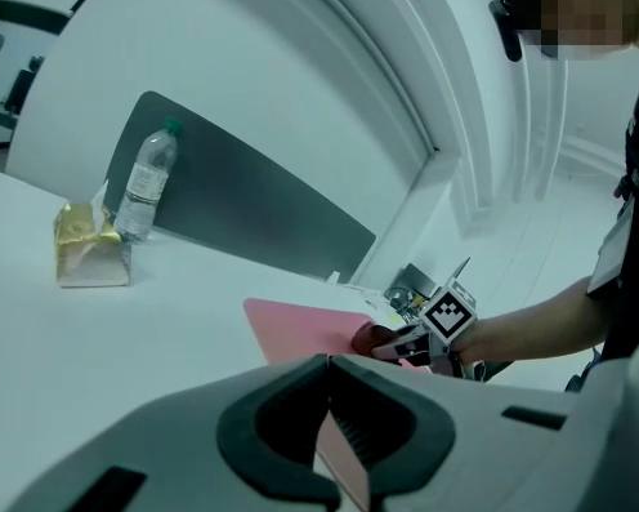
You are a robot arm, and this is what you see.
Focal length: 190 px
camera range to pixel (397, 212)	1225mm
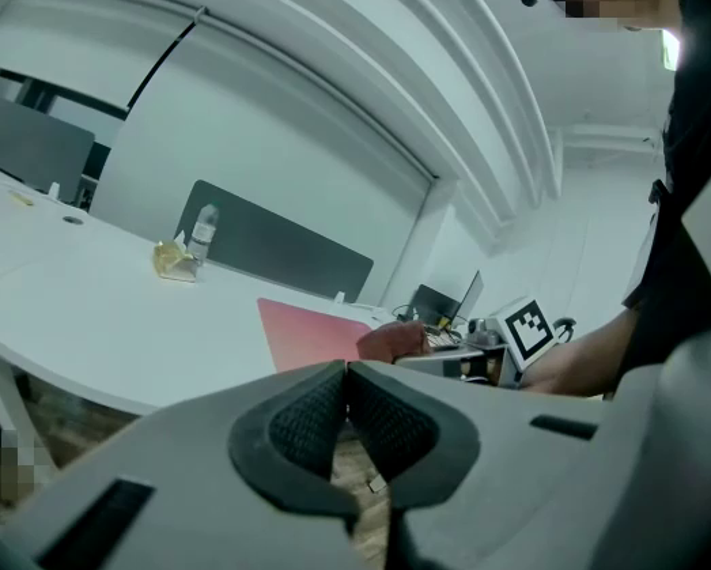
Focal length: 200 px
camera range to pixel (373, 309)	1080mm
